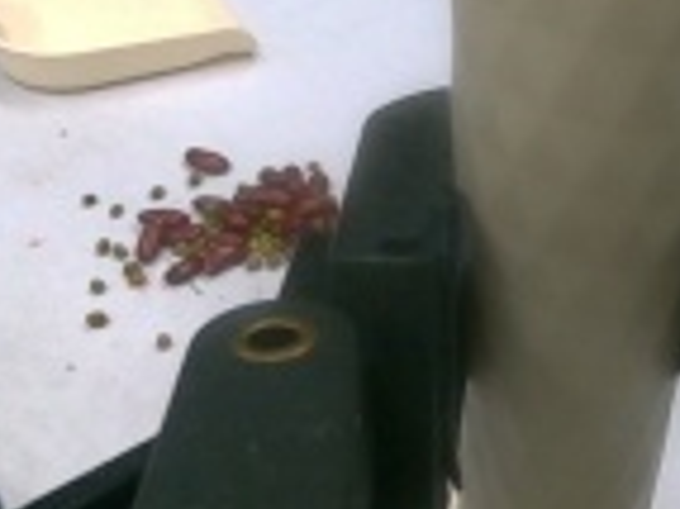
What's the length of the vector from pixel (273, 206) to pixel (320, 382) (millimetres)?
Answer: Roughly 302 millimeters.
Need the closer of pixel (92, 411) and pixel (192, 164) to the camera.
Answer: Pixel (92, 411).
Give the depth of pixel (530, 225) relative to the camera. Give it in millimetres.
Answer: Roughly 82 millimeters.
